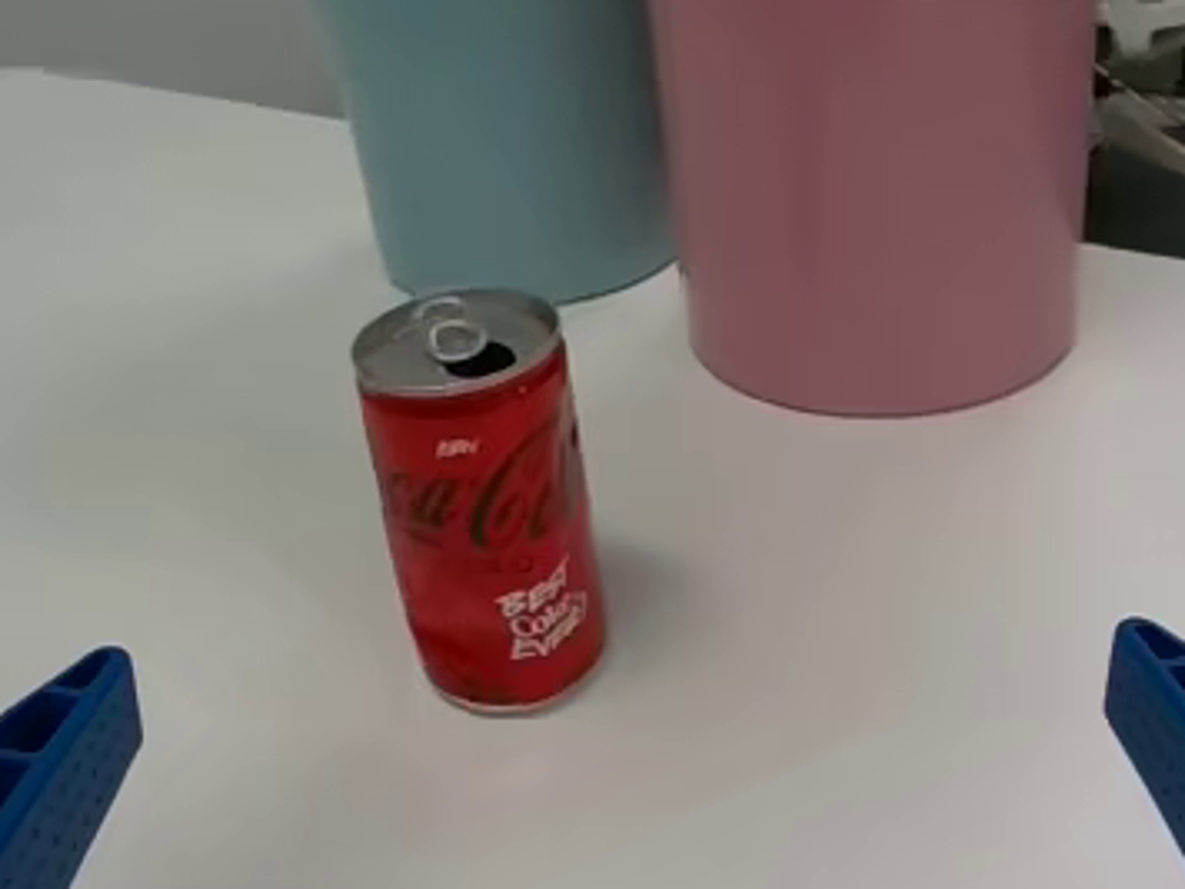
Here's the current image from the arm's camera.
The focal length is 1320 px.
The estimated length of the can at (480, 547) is 11 cm.
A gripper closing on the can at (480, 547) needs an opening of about 5 cm.
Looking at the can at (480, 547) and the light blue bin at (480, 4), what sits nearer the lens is the can.
